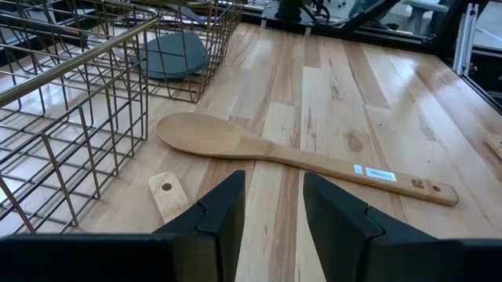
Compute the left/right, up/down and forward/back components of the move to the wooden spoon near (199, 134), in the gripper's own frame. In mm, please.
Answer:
70mm left / 31mm down / 175mm forward.
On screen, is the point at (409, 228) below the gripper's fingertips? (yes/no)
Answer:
Yes.
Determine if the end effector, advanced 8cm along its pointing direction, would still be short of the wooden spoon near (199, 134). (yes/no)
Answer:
Yes.
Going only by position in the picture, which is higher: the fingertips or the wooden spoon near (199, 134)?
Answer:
The wooden spoon near (199, 134).
